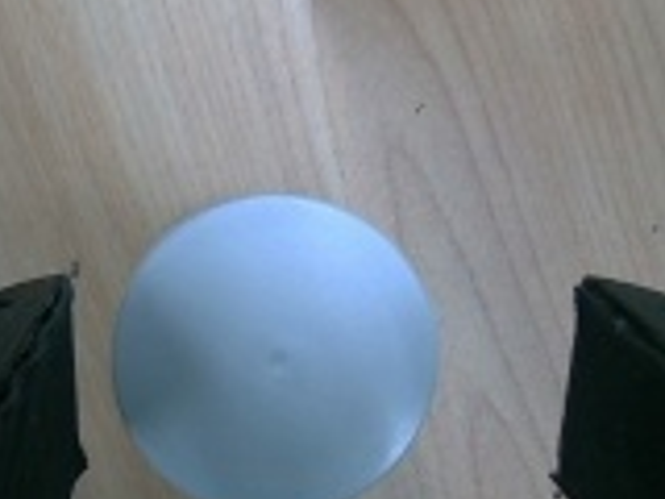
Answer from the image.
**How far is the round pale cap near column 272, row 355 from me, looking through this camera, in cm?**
11.6 cm.

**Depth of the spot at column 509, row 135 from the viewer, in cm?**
17.0 cm.

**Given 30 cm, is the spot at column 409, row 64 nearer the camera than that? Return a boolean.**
True

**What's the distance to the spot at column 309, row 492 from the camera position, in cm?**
11.8 cm.

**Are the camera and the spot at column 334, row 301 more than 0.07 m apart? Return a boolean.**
True

